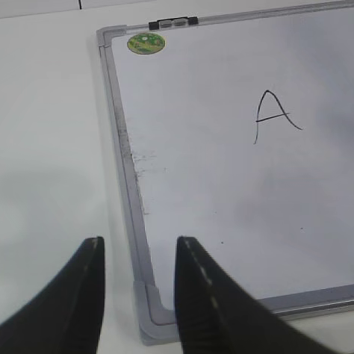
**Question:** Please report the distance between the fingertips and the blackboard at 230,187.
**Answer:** Approx. 27.2cm

